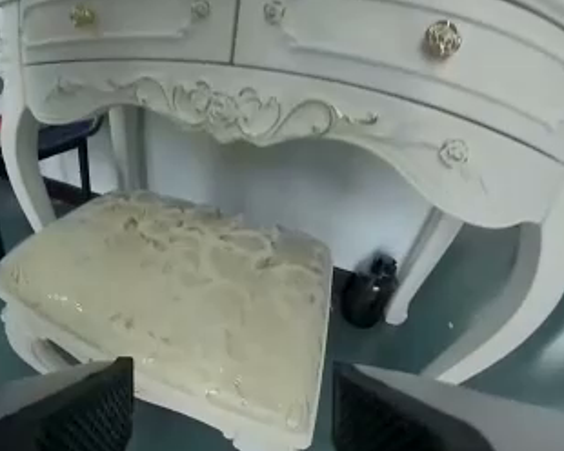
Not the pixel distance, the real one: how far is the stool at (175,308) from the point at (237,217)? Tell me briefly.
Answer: Roughly 17.6 centimetres in a straight line.
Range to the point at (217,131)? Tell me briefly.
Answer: Around 31.4 centimetres.
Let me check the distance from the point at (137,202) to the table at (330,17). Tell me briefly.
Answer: 32.3 centimetres or so.
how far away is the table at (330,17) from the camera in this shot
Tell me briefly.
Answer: Close to 23.6 centimetres.
